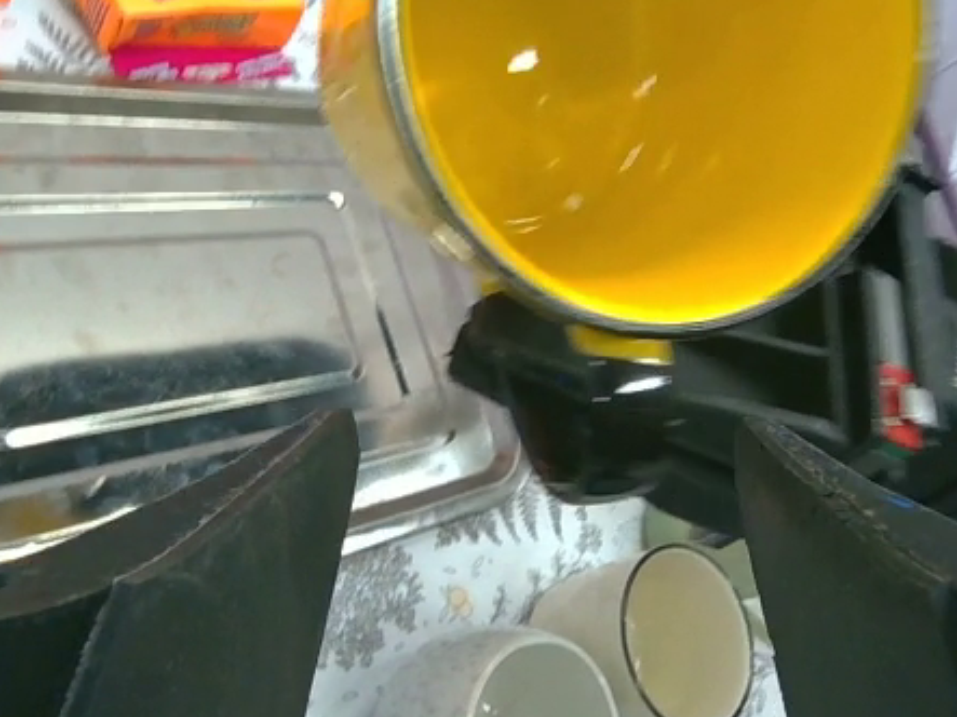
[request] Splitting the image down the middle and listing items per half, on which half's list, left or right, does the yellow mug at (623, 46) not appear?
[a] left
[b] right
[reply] a
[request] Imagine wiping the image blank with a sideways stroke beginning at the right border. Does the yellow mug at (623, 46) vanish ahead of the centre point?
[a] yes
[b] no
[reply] a
